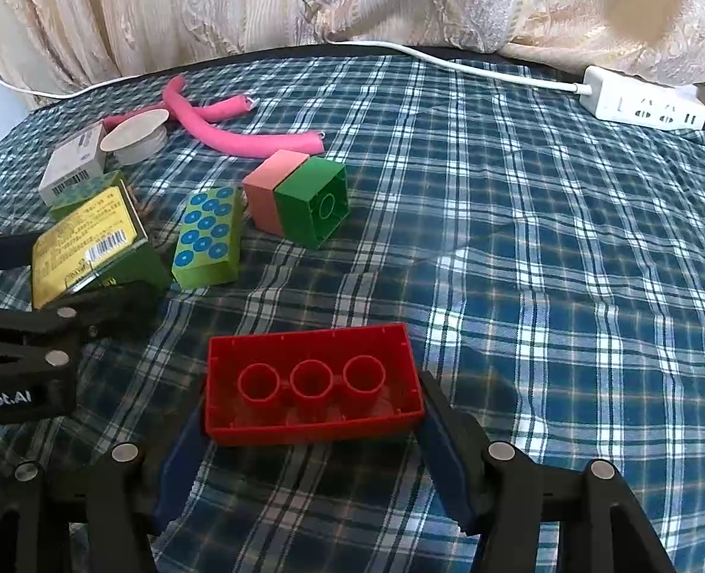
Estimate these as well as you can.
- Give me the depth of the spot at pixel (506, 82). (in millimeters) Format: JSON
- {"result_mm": 296}
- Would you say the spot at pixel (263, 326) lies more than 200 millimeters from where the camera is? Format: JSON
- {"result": false}
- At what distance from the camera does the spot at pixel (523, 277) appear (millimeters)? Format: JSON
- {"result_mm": 156}
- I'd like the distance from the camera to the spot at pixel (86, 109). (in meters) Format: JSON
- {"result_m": 0.383}
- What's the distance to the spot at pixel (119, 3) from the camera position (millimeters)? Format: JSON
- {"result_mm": 328}
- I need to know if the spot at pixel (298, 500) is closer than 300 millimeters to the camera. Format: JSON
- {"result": true}
